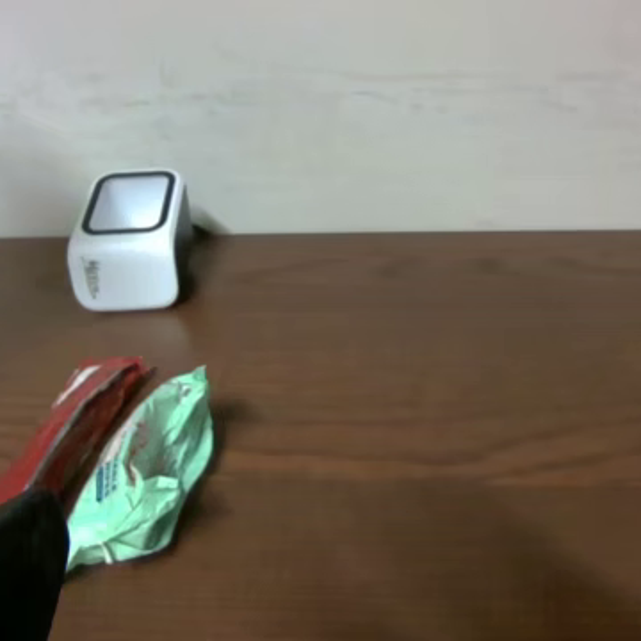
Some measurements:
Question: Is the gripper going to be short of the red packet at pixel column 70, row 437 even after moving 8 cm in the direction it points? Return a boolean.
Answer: true

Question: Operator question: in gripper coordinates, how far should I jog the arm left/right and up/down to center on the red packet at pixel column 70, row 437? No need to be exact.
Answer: You'd move 15 cm to the left and 12 cm down.

